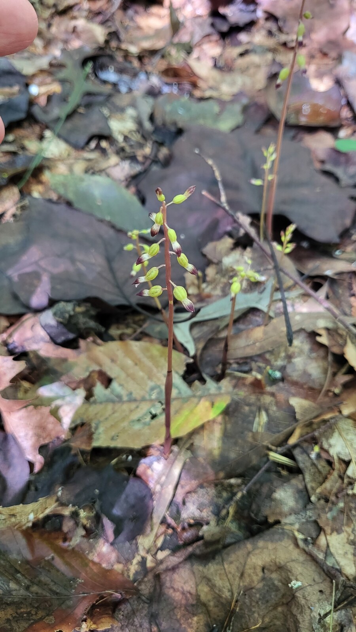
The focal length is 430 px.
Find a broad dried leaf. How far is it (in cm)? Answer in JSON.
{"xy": [140, 395], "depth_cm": 17.3}
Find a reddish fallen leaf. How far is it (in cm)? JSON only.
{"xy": [35, 339], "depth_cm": 19.1}
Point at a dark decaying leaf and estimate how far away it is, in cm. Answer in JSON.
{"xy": [112, 498], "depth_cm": 15.4}
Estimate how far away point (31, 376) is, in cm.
18.1
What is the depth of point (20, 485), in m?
0.153
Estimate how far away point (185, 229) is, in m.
0.235
